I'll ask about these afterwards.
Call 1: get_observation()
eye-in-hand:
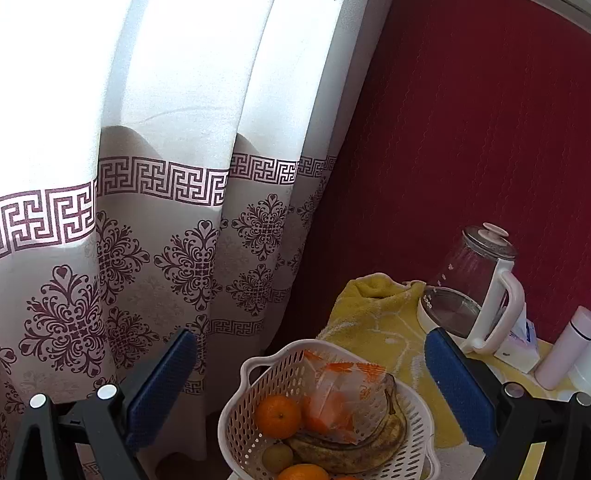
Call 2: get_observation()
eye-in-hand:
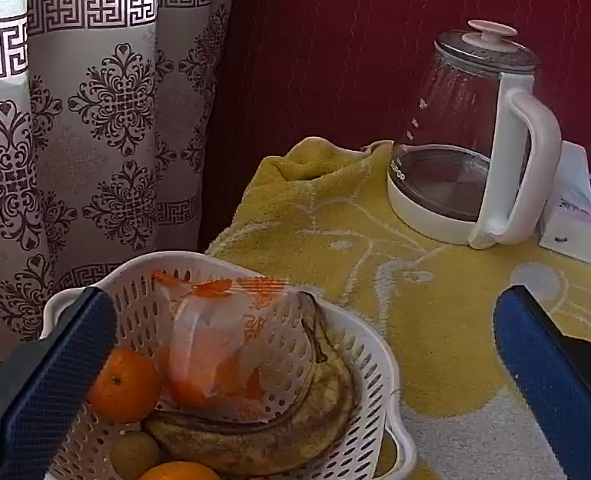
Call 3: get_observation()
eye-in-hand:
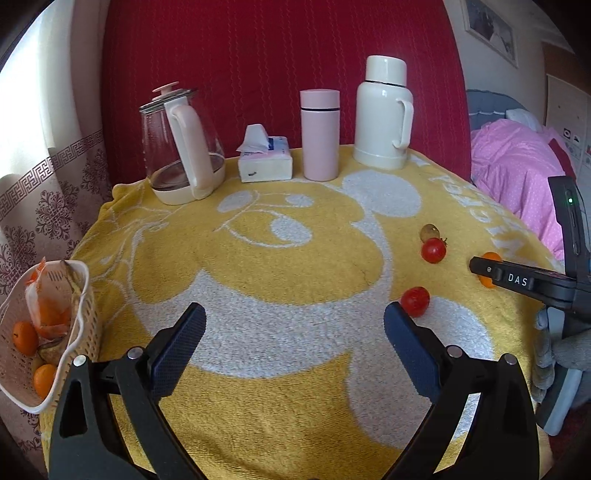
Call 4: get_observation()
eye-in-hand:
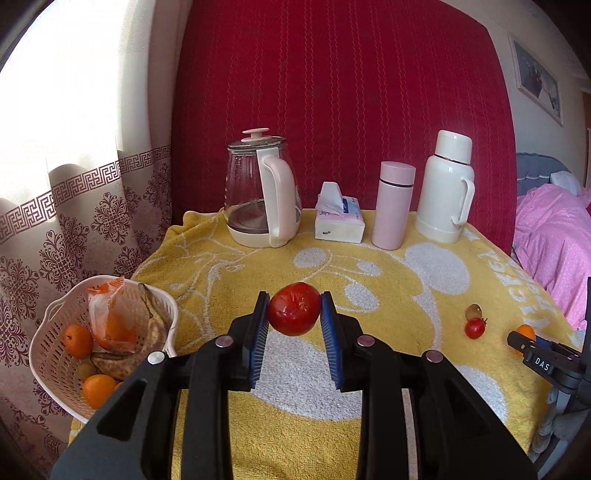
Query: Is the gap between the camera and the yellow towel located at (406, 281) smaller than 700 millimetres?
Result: yes
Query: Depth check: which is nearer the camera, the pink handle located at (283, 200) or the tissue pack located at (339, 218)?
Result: the pink handle
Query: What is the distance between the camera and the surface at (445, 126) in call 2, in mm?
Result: about 417 millimetres
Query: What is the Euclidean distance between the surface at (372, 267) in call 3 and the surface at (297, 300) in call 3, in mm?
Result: about 88 millimetres
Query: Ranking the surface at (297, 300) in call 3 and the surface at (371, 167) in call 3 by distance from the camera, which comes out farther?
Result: the surface at (371, 167) in call 3
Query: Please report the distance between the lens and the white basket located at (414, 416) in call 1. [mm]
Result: about 224 millimetres
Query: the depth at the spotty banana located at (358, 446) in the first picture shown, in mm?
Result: about 205 millimetres
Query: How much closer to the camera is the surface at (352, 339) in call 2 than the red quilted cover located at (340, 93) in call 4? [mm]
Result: 467 millimetres
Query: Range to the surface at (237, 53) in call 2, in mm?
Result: about 918 millimetres
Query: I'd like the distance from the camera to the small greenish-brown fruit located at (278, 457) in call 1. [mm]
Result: about 185 millimetres
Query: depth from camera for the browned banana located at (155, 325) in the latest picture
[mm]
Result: about 187 millimetres
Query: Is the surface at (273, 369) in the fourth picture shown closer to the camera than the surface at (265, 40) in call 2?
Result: yes
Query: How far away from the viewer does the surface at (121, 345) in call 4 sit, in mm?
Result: about 171 millimetres
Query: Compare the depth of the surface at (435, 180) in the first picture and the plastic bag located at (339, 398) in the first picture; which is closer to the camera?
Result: the plastic bag located at (339, 398) in the first picture
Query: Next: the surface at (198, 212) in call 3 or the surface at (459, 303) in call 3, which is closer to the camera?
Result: the surface at (459, 303) in call 3
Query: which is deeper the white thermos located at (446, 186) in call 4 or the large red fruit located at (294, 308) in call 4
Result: the white thermos
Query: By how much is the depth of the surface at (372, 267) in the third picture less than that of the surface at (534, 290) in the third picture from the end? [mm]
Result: 170 millimetres
